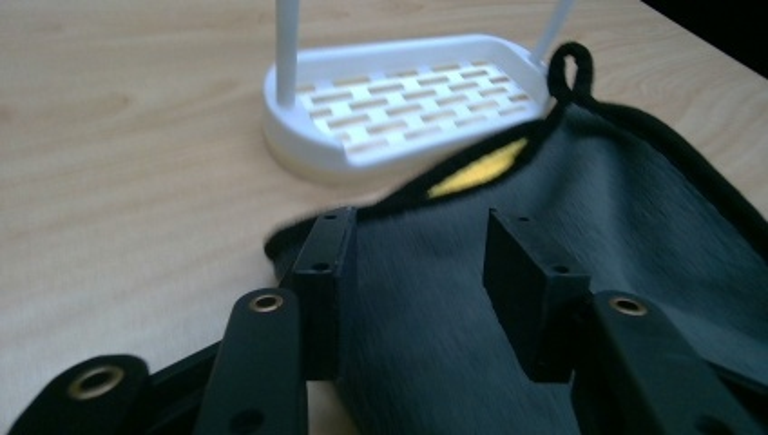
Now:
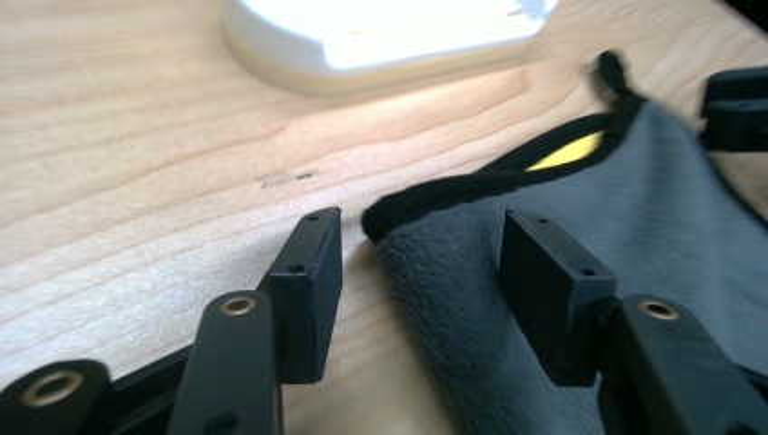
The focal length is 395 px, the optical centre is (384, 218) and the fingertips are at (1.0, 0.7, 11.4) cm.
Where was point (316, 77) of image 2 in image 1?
[338, 173]
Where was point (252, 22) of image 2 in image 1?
[286, 133]
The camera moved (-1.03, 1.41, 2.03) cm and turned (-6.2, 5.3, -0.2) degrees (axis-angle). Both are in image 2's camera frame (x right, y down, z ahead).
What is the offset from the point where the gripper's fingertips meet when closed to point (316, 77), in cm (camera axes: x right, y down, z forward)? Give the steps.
Match in image 1: (338, 173)
Lens distortion: small
Corrected for the turn = (338, 173) rotated by (6.2, -5.3, 0.2) degrees = (299, 128)
Parallax in y = 128 - 77 = 51 px
Pixels from centre = 128 - 218 = -90 px
Depth = (focal length * move down - pixels from centre * move ahead) / parallax = (395 * 1.41 - (-90) * 2.03) / 51 = (556.95 - (-182.7)) / 51 = 739.65 / 51 = 14.5 cm
Right of the camera = (x - centre x) * depth / focal length = (316 - 384) * 14.5 / 395 = -2.5 cm
Down from the camera = (y - centre y) * depth / focal length = (77 - 218) * 14.5 / 395 = -5.2 cm
From the fingertips = (right, down, depth) - fingertips = (-2.5, -5.2, 14.5) - (1.0, 0.7, 11.4) = (-3.5, -5.9, 3.1) cm
Between the fingers? no
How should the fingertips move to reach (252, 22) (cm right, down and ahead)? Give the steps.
Match in image 1: (286, 133)
Lens distortion: small
Corrected for the turn = (286, 133) rotated by (6.2, -5.3, 0.2) degrees = (243, 83)
Parallax in y = 83 - 22 = 61 px
Pixels from centre = 83 - 218 = -135 px
Depth = (focal length * move down - pixels from centre * move ahead) / parallax = (395 * 1.41 - (-135) * 2.03) / 61 = (556.95 - (-274.05)) / 61 = 831 / 61 = 13.6 cm
Right of the camera = (x - centre x) * depth / focal length = (252 - 384) * 13.6 / 395 = -4.5 cm
Down from the camera = (y - centre y) * depth / focal length = (22 - 218) * 13.6 / 395 = -6.7 cm
From the fingertips = (right, down, depth) - fingertips = (-4.5, -6.7, 13.6) - (1.0, 0.7, 11.4) = (-5.5, -7.4, 2.2) cm
Between the fingers? no
